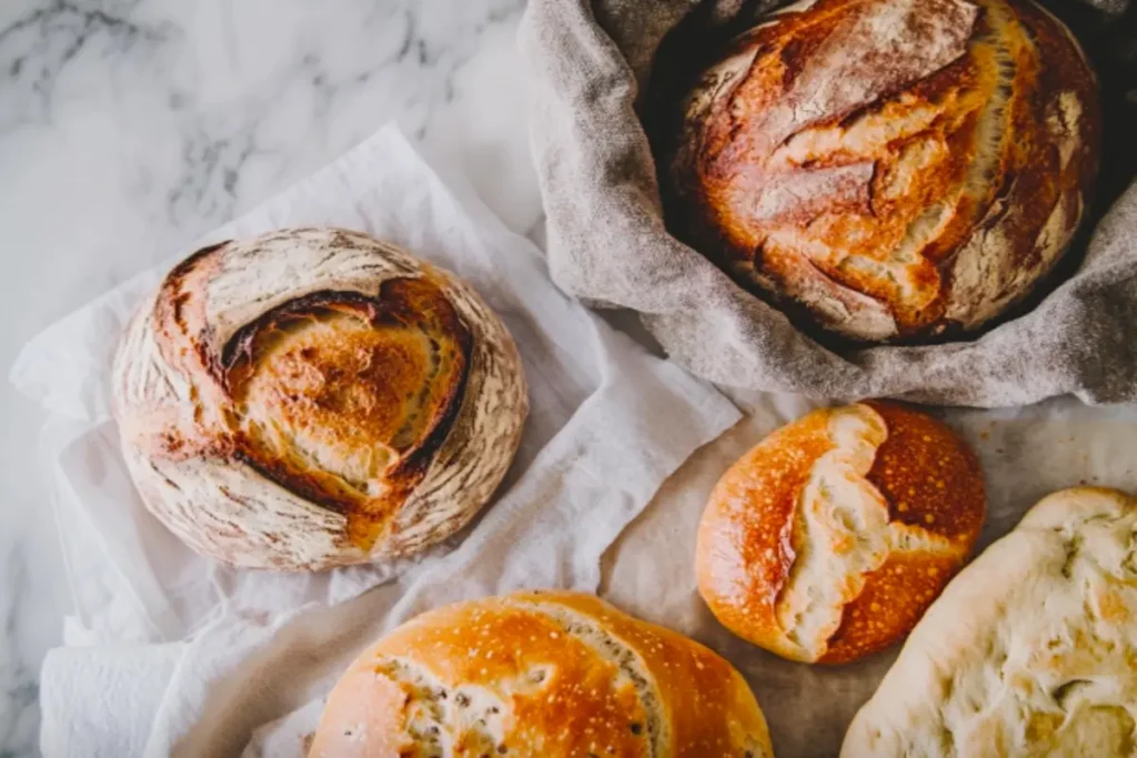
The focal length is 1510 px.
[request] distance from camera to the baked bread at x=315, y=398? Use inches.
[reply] Approximately 31 in.
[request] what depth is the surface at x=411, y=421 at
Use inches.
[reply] 31 in.
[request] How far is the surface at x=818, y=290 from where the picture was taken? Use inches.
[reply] Looks like 31 in.
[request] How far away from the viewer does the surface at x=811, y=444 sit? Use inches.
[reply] I'd say 33 in.
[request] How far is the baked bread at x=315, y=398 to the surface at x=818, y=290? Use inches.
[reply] I'd say 11 in.
